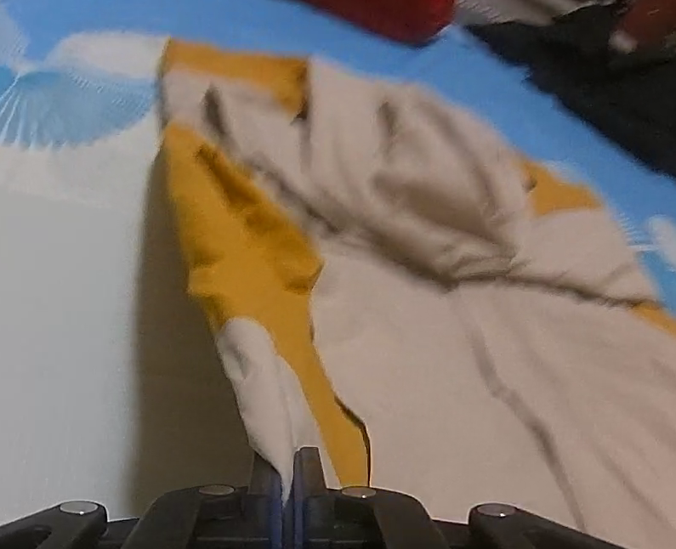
Q1. Give me the range from the camera to the point at (35,152). [centimeters]
A1. Depth: 46.9 cm.

Q2. Determine whether the point at (658,198) is positioned at a distance of less than 60 cm from the camera. (yes/no)
A2. No

Q3. distance from camera to the point at (668,25), in centimeters?
A3. Approximately 154.8 cm.

